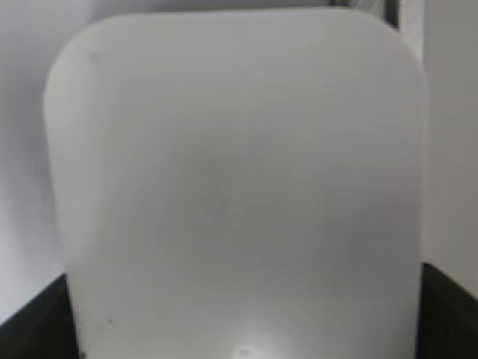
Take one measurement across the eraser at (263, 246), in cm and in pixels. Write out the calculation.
True span ~ 5.9 cm
Edge pixels: (63, 246), (419, 246)
Span in pixels = 419 - 63 = 356 px
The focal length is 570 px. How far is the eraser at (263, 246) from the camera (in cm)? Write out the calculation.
Distance from the camera = focal length * true span / span in pixels = 570 * 5.9 / 356 = 9.4 cm
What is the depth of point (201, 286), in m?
0.096
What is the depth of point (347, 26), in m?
0.084
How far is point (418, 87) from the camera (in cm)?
8.7
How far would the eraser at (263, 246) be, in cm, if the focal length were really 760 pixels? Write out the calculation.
Distance from the camera = focal length * true span / span in pixels = 760 * 5.9 / 356 = 12.6 cm
